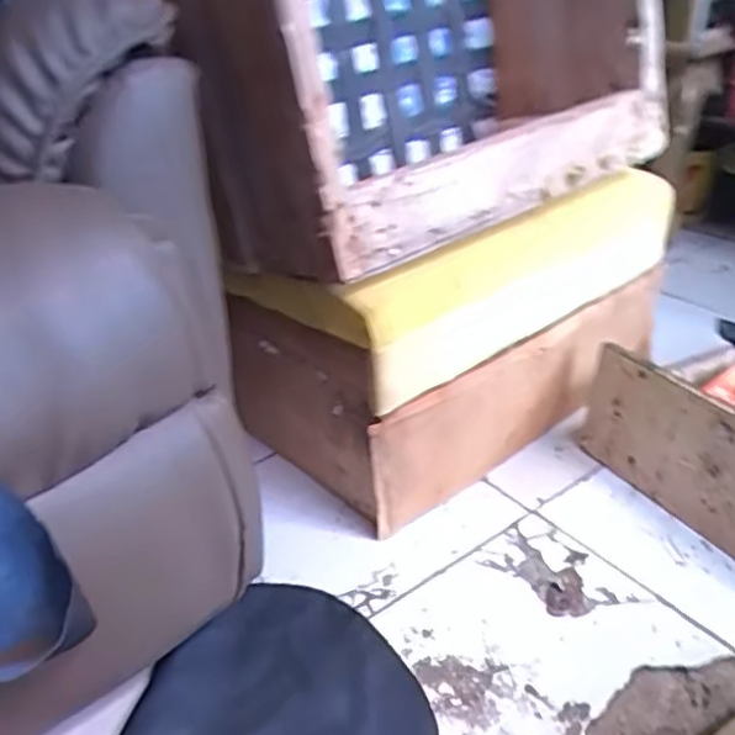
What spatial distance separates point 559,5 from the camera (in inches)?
38.41

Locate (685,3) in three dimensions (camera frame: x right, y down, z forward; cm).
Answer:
(54.4, -62.4, 125.6)

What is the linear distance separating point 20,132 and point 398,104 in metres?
0.57

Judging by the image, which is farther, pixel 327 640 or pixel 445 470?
pixel 445 470

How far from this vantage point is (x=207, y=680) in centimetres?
67.9

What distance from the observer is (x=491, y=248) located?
795mm

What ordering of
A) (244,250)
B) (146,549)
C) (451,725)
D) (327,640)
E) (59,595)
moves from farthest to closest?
1. (244,250)
2. (327,640)
3. (451,725)
4. (146,549)
5. (59,595)

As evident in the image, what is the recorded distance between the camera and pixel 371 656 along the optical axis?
691 millimetres

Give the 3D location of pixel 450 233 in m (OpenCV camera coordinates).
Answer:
(0.084, -0.135, 0.741)

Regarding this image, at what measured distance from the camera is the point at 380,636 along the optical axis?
2.328ft

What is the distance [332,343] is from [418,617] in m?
0.29

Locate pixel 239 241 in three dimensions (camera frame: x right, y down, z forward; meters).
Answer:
(-0.139, -0.137, 0.797)

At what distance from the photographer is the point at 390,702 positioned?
2.121 ft

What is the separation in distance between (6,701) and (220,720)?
0.615ft

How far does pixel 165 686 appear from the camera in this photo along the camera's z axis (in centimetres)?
66.5

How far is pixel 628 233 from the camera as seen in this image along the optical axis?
0.93 meters

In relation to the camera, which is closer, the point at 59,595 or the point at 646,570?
the point at 59,595

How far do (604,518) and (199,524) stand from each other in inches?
18.69

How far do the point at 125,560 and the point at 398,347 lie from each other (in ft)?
1.03

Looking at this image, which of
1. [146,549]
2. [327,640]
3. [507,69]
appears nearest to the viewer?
[146,549]

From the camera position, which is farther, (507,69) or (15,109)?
(507,69)

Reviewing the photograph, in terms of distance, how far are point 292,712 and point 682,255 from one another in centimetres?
119.8

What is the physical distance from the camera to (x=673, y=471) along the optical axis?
2.672ft
